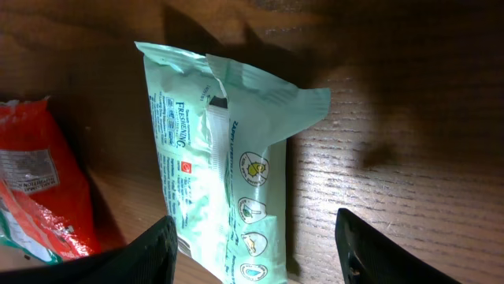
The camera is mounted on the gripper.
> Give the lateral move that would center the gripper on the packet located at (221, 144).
0.4 in to the left
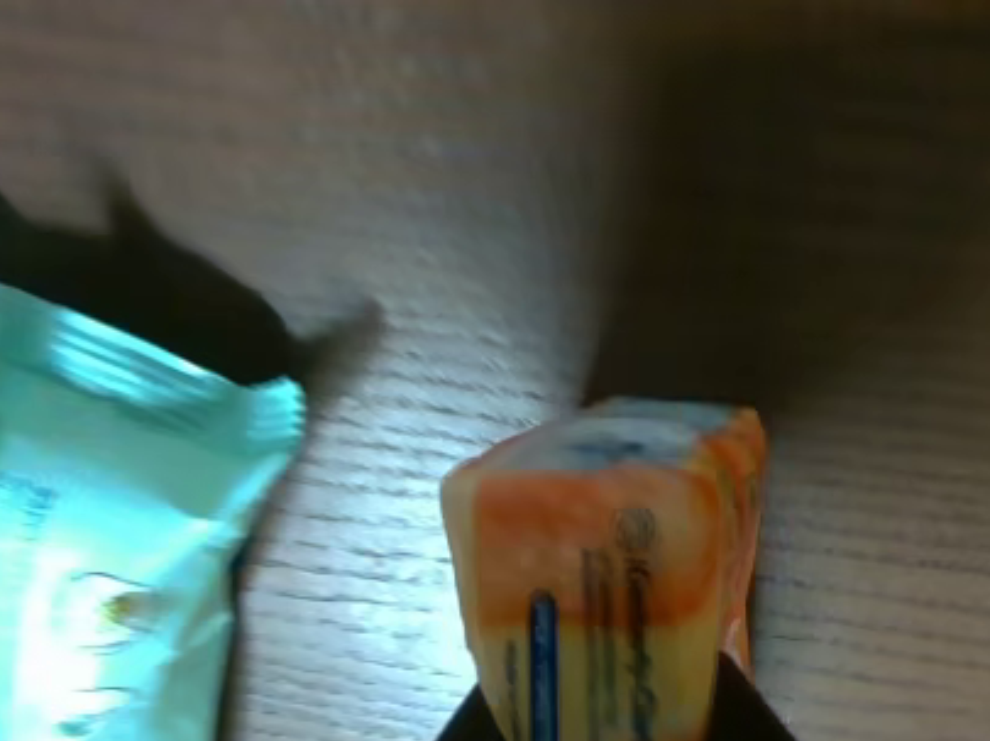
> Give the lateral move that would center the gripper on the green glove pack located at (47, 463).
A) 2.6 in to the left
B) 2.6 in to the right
A
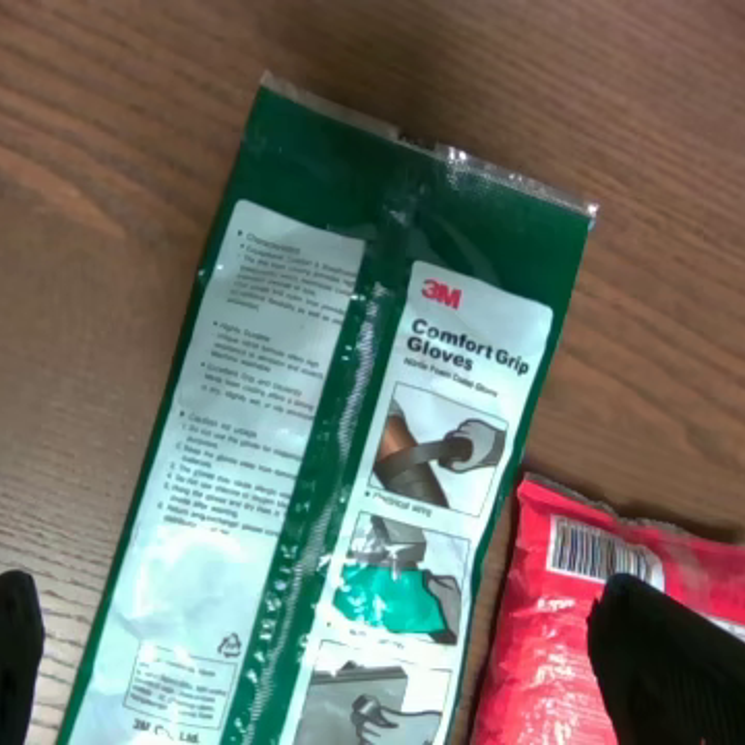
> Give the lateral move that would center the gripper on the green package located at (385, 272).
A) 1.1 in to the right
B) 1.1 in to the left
A
